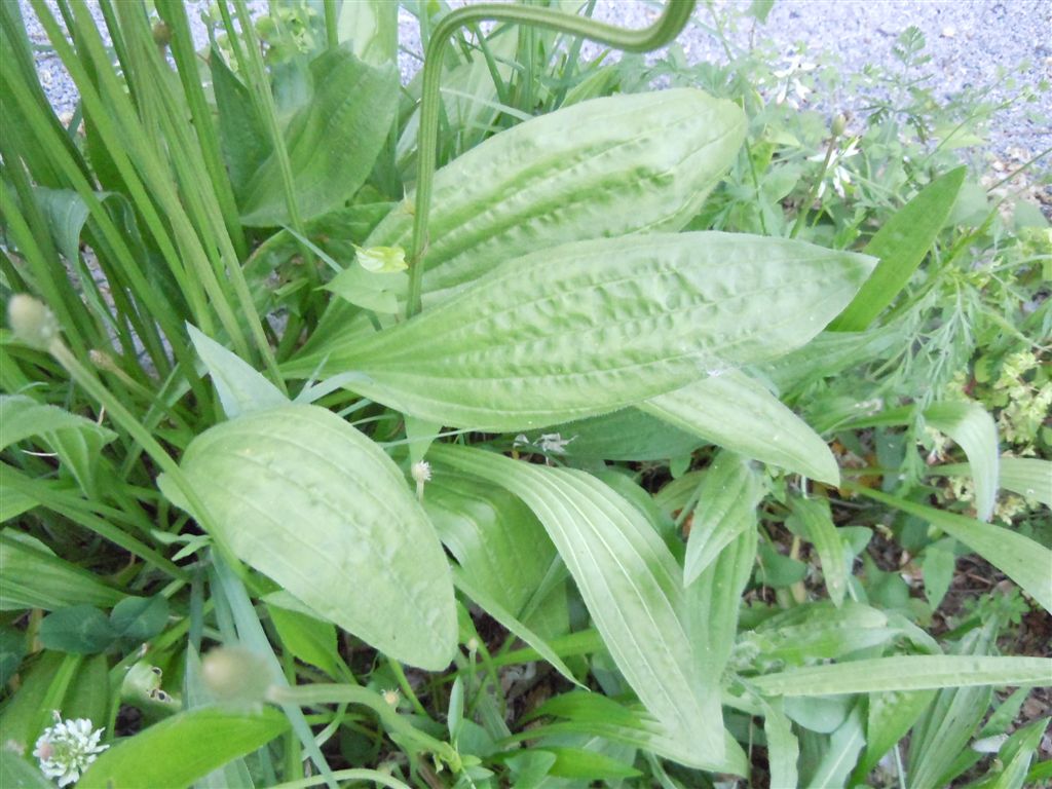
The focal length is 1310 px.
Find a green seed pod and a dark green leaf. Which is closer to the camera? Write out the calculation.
Green seed pod: pixel (236, 676), depth ≈ 23.1 cm
Dark green leaf: pixel (77, 630), depth ≈ 40.3 cm
Compare the depths: 23.1 < 40.3
Closer: green seed pod
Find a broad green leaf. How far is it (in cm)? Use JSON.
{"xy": [598, 330], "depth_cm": 37.9}
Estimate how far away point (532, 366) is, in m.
0.38
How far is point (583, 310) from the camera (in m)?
0.38
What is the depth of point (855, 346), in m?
0.46
